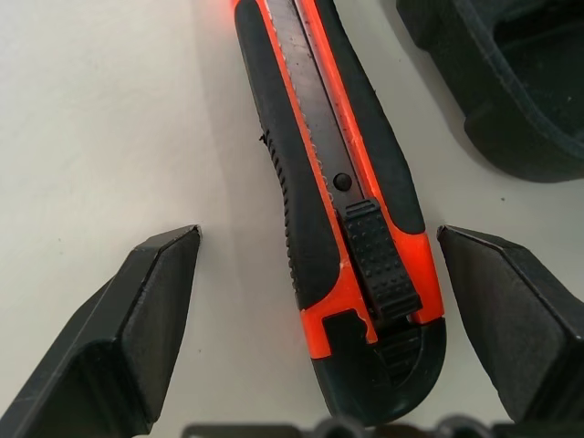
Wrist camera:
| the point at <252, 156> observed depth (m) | 0.105 |
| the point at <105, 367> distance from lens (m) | 0.059 |
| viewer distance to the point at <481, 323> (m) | 0.082 |
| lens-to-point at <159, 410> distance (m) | 0.070 |
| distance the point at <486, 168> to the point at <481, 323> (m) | 0.049 |
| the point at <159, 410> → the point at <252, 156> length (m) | 0.067 |
